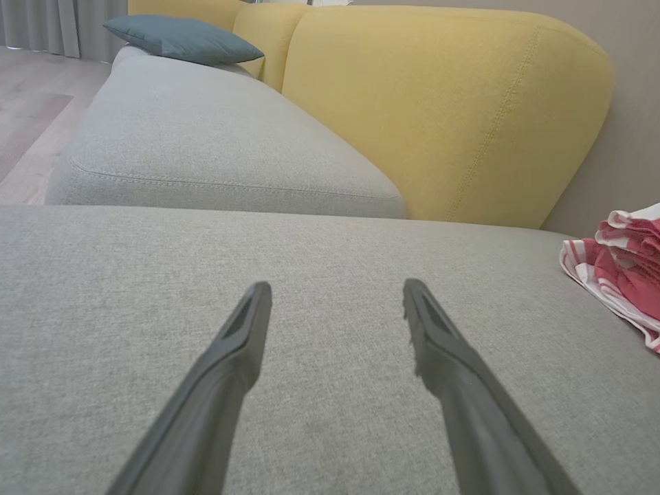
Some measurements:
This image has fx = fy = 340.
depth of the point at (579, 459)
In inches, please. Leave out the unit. 6.3
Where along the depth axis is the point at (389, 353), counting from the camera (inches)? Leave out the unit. 7.6
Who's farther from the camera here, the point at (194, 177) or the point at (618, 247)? point at (194, 177)
